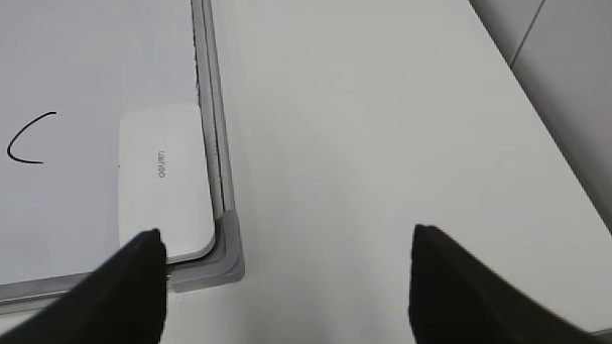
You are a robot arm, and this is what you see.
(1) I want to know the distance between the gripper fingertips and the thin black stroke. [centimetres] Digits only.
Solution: 36.2
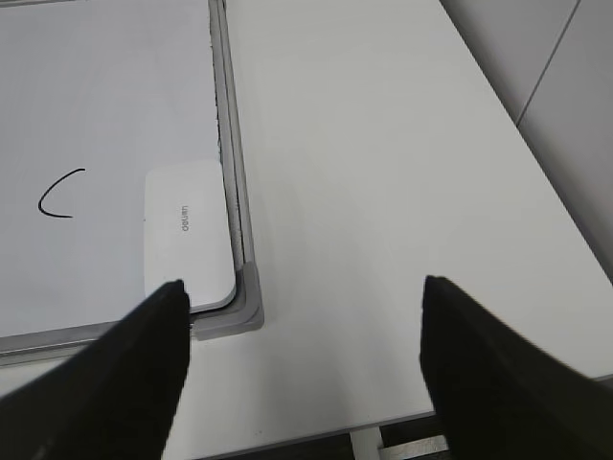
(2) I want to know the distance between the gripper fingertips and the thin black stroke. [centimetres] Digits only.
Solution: 36.2
